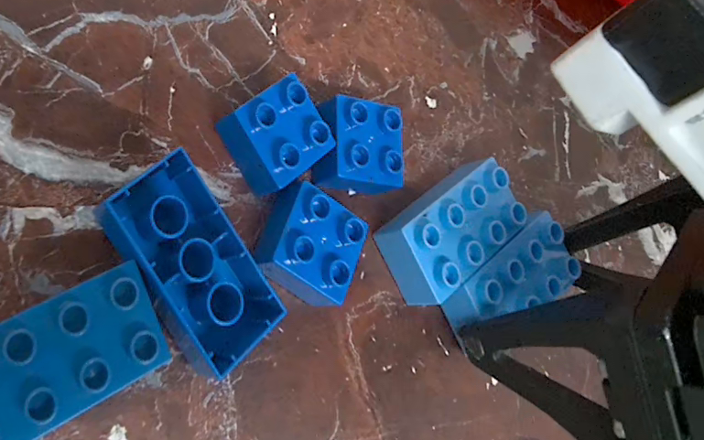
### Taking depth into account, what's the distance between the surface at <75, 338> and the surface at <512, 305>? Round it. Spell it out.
eighteen centimetres

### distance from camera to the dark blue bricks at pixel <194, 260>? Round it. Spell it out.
twenty centimetres

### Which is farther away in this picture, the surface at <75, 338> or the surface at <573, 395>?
the surface at <573, 395>

